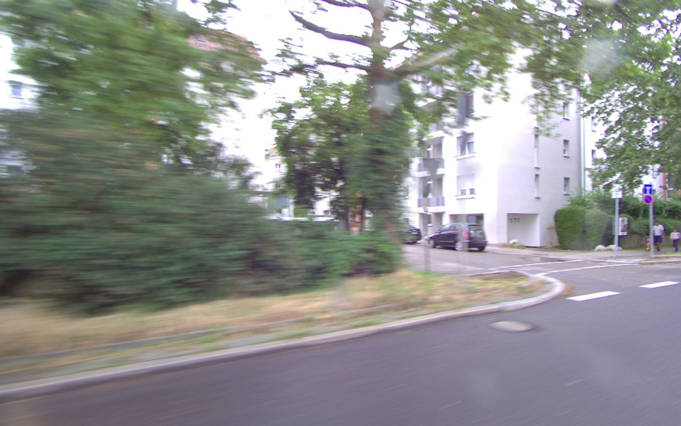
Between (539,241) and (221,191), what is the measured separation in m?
25.8

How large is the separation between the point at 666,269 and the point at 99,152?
14.2 m

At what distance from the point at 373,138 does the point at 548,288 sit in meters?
4.43

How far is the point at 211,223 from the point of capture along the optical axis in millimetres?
5103

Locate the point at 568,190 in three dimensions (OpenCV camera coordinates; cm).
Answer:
(1690, -164, 2779)

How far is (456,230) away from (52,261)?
585 centimetres

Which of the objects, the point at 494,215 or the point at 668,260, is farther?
the point at 494,215

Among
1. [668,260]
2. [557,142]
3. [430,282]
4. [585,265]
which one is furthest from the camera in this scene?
[557,142]

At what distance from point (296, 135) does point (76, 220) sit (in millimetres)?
11211

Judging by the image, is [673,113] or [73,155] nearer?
[73,155]

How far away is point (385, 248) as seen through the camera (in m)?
6.98

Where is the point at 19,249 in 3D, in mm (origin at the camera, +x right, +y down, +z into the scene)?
(-3305, 365, 3962)

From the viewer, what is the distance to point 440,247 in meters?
20.6

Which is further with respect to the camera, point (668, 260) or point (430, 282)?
point (668, 260)

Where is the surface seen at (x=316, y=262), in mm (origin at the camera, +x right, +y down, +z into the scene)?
(-418, 824, 6652)

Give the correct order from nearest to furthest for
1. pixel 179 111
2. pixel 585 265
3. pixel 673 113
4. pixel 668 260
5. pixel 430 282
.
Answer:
pixel 179 111, pixel 430 282, pixel 585 265, pixel 668 260, pixel 673 113

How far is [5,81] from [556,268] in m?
13.6

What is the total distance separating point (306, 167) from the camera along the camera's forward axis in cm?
1387

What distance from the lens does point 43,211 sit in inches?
167

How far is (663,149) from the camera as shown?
17498 mm

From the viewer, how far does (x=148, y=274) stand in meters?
4.68

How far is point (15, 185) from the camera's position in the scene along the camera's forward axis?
13.4 feet

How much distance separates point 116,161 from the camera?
467 centimetres
